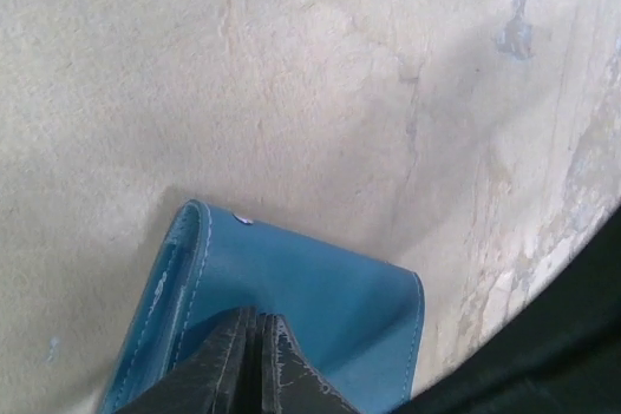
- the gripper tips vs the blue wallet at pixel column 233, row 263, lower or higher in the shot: lower
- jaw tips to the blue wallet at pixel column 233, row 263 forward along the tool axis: 1.3 centimeters
